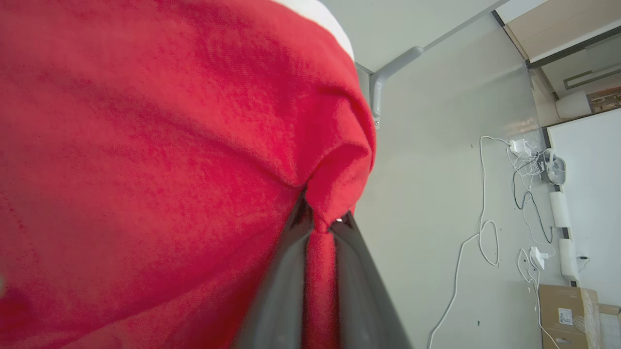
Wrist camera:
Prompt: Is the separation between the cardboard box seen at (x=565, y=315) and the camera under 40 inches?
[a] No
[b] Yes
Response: [a]

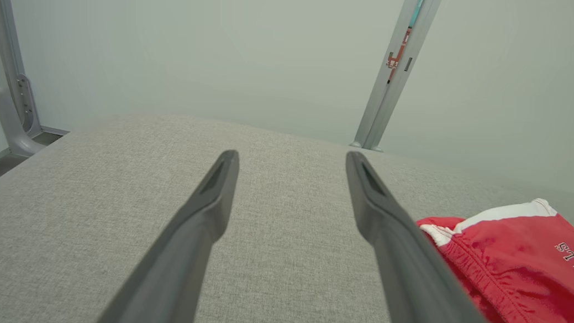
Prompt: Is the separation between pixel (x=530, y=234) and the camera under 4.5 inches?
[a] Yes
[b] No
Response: [b]

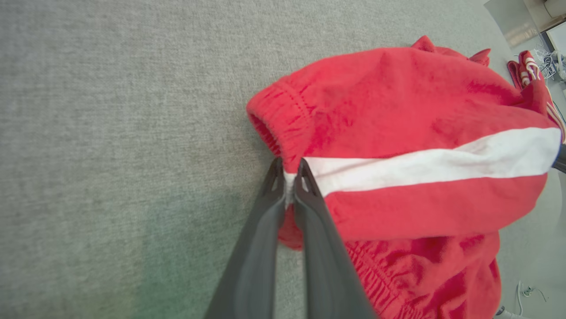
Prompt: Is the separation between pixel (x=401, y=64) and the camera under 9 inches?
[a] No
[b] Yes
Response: [b]

